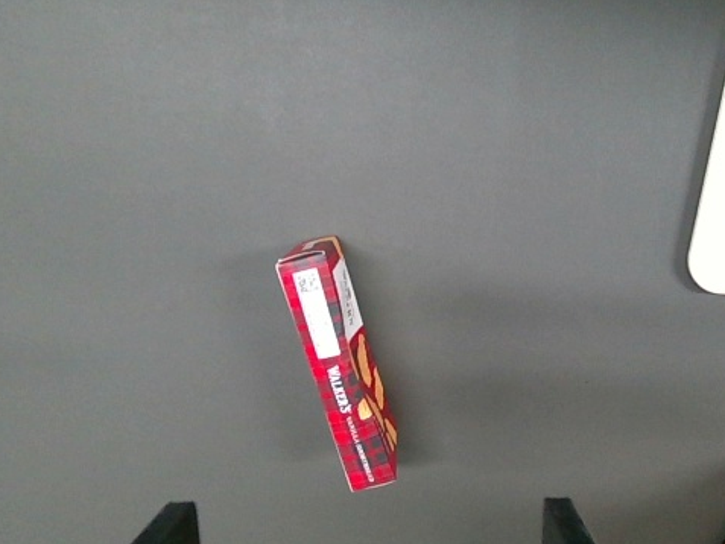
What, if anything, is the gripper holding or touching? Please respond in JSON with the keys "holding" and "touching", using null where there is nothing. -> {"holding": null, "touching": null}
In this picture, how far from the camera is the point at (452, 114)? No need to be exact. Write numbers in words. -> Five hundred thirty millimetres
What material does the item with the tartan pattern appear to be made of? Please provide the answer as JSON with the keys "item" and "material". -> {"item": "tartan-patterned package", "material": "cardboard"}
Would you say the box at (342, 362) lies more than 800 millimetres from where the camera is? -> No
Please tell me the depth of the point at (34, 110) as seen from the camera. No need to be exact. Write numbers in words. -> Five hundred sixty-two millimetres
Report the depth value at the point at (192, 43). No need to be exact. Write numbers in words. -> Five hundred thirty-seven millimetres
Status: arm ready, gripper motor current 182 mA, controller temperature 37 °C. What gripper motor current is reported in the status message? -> 182 mA
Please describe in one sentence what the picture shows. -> The picture shows a red tartan Walker's box lying on a plain grey surface, with part of a white object at the right edge and two dark gripper fingertips at the bottom.
